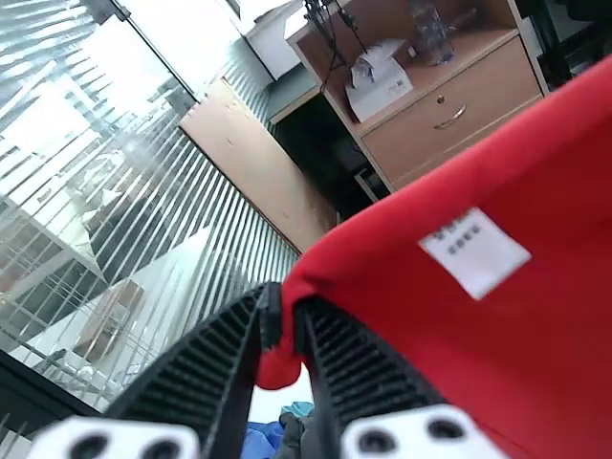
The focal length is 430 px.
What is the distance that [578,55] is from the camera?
2063 millimetres

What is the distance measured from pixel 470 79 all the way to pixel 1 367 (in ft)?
4.406

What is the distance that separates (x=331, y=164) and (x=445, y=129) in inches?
30.05

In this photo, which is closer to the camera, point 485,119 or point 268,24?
point 485,119

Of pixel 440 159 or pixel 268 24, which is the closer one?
pixel 440 159

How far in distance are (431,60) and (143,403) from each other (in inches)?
62.47

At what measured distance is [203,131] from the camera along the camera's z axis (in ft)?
4.651

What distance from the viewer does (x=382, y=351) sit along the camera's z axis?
0.313ft

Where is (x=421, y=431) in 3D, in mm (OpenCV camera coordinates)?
(19, 34, 72)

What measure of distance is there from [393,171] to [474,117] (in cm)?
30.3

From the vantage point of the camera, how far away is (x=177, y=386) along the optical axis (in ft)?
0.282

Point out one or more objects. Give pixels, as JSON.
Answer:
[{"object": "white label", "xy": [473, 251]}]

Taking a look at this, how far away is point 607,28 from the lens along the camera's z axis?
1960 millimetres

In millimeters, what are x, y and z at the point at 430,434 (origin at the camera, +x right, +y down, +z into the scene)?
(21, 35, 74)

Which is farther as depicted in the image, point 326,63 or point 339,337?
point 326,63

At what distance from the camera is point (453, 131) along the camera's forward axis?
1409mm

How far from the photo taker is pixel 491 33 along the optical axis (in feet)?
4.397

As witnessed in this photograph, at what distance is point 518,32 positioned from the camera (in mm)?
1255
